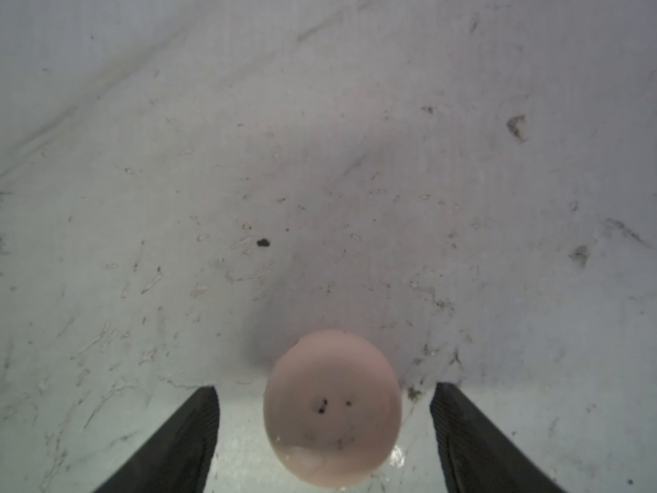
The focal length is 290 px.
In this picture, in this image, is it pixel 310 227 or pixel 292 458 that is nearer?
pixel 292 458

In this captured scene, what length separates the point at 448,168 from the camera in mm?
118

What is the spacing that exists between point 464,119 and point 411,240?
0.052 m

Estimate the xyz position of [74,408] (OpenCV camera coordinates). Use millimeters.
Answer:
(-100, 59, 112)

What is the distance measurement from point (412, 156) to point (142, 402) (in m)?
0.142

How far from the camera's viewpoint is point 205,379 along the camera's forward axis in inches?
4.51

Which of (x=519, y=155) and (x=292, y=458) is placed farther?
(x=519, y=155)

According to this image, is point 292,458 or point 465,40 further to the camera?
point 465,40

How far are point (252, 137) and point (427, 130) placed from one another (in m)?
0.071

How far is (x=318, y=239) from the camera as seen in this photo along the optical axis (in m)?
0.116

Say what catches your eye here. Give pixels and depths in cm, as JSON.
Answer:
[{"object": "pink case", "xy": [333, 409], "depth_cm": 8.7}]

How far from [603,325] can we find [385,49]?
0.140 m

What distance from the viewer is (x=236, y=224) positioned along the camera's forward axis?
4.48 inches

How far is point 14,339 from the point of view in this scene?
110 millimetres

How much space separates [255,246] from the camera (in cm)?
11.4

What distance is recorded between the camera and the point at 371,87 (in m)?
0.115

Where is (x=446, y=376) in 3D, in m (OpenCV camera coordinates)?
(0.048, 0.049, 0.120)

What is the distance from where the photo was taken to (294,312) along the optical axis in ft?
0.380
